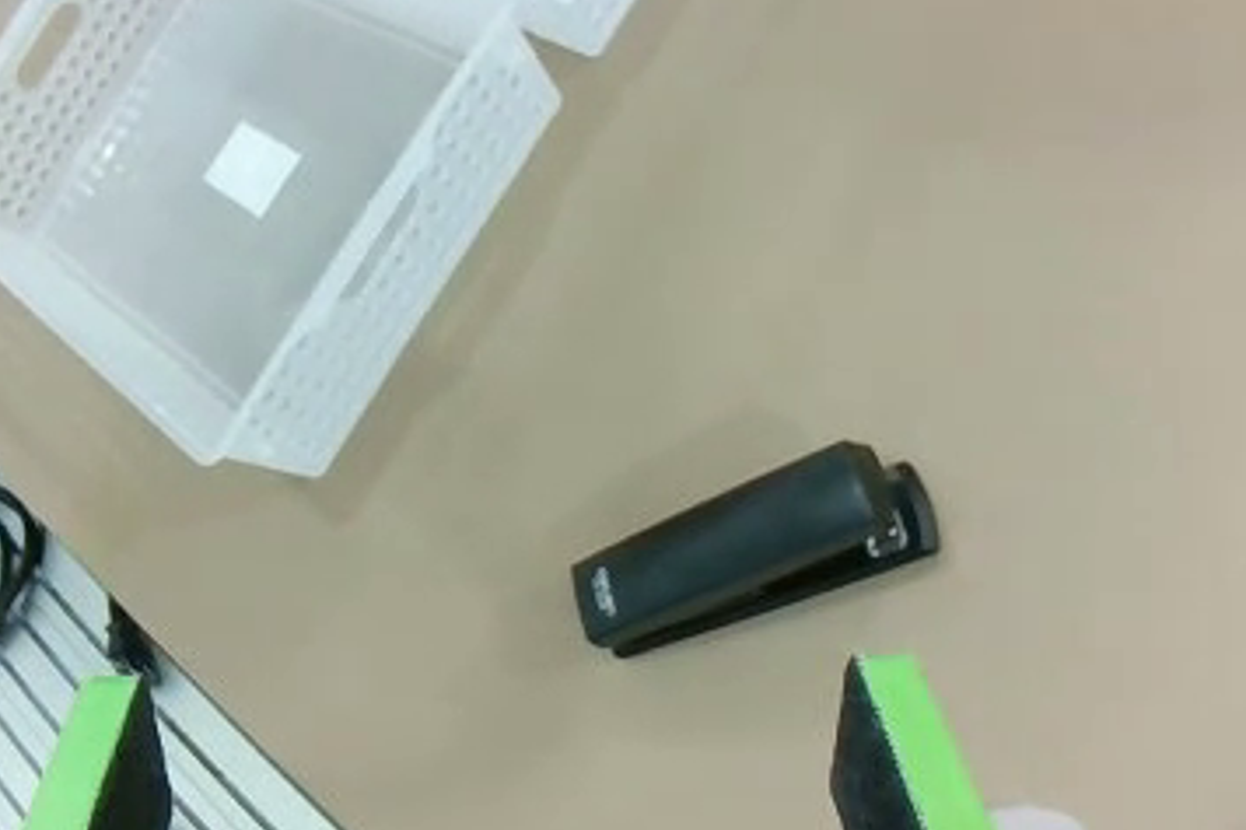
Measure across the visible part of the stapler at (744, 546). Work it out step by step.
True size ~ 12.1 cm
Edge pixels: (578, 604), (922, 486)
Apparent size = sqrt((922 - 578)**2 + (604 - 486)**2) = 364 px
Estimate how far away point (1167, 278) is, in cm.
38.9
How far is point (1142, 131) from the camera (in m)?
0.408
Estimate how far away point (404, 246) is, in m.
0.489
